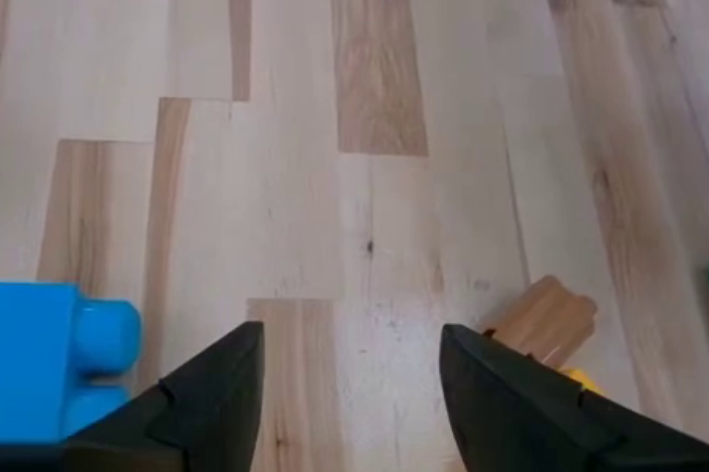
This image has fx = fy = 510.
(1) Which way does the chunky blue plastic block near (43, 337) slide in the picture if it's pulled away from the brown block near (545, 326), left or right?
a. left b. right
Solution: a
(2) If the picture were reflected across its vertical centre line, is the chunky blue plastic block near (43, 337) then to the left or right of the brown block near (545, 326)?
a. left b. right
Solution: b
